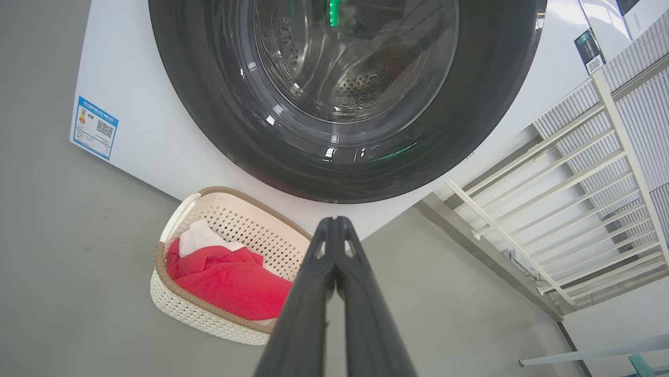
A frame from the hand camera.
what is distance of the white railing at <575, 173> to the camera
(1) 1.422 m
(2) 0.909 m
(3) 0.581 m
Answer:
1
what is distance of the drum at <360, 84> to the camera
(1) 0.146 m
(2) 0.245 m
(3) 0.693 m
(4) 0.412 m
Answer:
4
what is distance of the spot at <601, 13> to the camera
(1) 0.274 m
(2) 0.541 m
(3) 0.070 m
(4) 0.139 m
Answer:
1
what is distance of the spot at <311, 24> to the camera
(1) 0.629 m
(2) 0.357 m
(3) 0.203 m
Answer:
2
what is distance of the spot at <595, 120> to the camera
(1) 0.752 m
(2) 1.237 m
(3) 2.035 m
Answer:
2
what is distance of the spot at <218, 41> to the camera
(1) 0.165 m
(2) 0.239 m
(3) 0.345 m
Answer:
3
